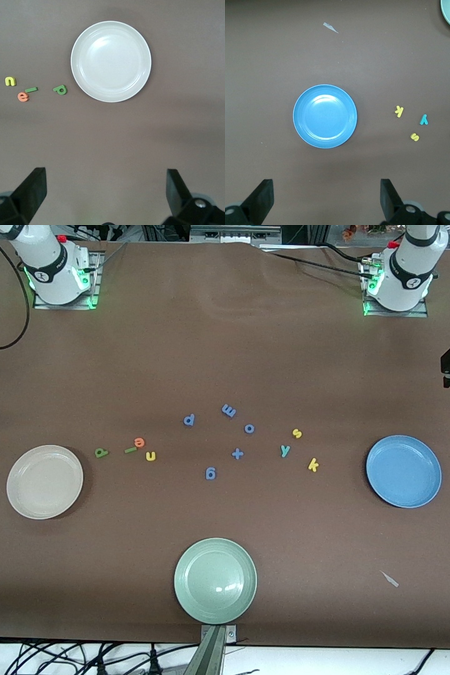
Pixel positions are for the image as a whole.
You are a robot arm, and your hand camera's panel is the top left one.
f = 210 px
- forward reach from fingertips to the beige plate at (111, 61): 37.5cm.
